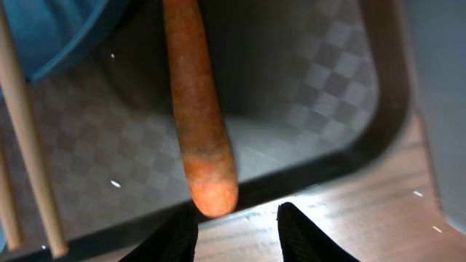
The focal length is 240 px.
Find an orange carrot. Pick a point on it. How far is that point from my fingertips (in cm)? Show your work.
Where the fingertips would meet: at (232, 214), depth ~ 9.5 cm
Orange carrot: at (202, 135), depth ~ 11.9 cm
Forward = object depth - fingertip depth = 11.9 - 9.5 = 2.4 cm
Right of the fingertips ~ -1.5 cm
Down from the fingertips ~ -3.1 cm
Total distance = sqrt(forward**2 + right**2 + down**2) = sqrt(2.4**2 + (-1.5)**2 + (-3.1)**2) = 4.2 cm
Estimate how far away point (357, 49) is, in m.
0.130
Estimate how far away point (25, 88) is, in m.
0.087
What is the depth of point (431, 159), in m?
0.145
